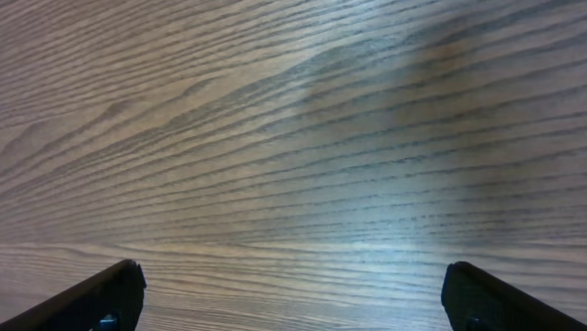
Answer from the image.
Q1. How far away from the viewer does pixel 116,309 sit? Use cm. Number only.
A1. 8.2

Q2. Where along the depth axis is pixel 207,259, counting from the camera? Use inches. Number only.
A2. 10.3

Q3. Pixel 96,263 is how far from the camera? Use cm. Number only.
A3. 31.8

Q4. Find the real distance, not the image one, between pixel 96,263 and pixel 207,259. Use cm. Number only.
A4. 13.9

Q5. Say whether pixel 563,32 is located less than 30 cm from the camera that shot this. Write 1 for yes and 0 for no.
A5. 1

